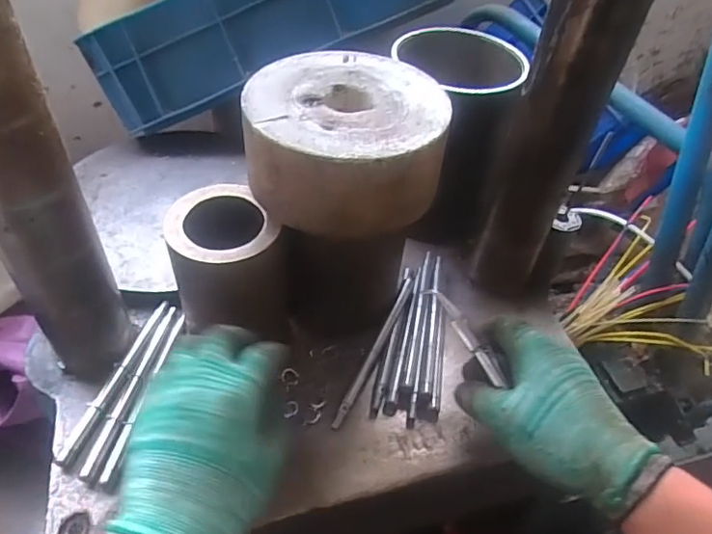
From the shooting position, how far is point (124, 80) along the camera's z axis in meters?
0.610

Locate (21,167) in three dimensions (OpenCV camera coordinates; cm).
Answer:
(-19.7, -5.9, 32.1)

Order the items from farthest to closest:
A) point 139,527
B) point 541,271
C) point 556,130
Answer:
point 541,271 → point 556,130 → point 139,527

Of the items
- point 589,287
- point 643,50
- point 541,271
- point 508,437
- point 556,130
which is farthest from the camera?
point 643,50

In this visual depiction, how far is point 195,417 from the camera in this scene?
0.331 metres

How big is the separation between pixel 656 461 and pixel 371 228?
0.225 metres

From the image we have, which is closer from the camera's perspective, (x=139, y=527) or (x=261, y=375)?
(x=139, y=527)

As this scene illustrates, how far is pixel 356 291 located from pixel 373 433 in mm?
124

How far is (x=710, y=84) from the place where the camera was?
48.5 cm

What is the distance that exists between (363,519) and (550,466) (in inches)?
18.35

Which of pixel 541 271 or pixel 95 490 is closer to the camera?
pixel 95 490

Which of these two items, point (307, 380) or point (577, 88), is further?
point (307, 380)

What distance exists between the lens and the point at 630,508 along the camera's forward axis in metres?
0.311

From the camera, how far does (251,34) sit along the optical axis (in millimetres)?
623

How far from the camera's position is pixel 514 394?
35.8cm

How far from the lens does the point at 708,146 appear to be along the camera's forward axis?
50.8cm

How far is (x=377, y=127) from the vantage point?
36.3 cm

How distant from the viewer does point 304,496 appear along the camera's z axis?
0.401 m

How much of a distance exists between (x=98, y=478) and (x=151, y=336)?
127 millimetres

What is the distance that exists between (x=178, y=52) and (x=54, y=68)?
1.234 ft

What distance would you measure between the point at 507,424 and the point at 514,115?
0.845 feet

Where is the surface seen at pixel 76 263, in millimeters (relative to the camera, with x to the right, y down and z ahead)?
(-202, -2, 393)

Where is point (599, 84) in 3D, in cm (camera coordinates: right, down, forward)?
(18.3, -13.8, 41.0)
